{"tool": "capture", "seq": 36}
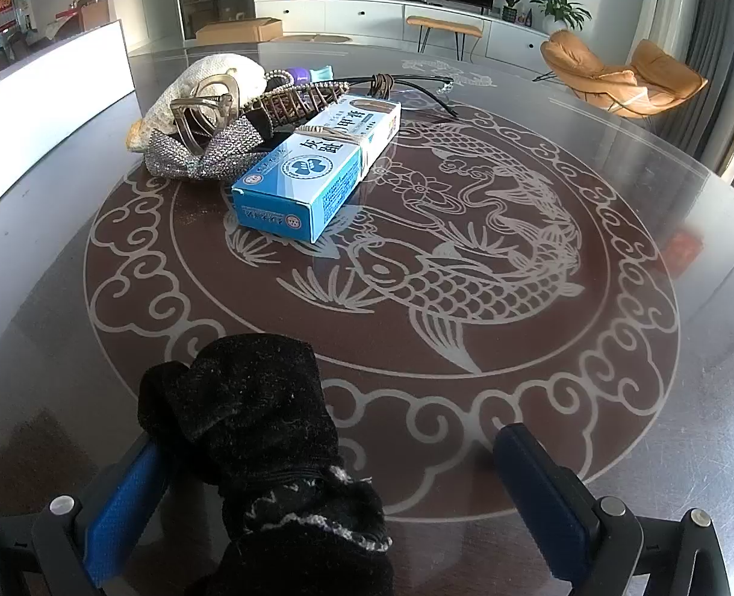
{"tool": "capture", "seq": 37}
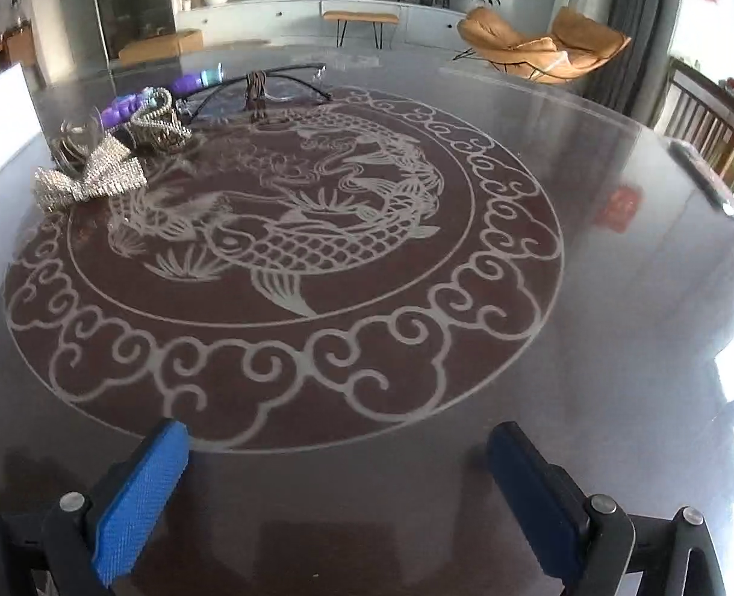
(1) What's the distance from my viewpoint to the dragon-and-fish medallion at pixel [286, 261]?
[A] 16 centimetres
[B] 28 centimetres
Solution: [A] 16 centimetres
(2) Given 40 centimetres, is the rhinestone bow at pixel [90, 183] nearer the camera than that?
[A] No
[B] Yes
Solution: [B] Yes
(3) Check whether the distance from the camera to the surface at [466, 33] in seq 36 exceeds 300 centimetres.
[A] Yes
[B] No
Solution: [B] No
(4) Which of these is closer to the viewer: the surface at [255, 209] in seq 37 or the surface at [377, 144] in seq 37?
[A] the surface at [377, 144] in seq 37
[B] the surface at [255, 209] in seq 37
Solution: [B] the surface at [255, 209] in seq 37
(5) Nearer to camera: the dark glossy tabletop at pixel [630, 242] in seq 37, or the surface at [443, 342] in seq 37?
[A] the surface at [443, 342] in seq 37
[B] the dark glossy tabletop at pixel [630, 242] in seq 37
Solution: [A] the surface at [443, 342] in seq 37
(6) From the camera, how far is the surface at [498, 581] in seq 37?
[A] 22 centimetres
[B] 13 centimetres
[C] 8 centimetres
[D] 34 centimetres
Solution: [C] 8 centimetres
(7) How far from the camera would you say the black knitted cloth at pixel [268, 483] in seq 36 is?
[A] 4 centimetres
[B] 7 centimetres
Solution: [B] 7 centimetres
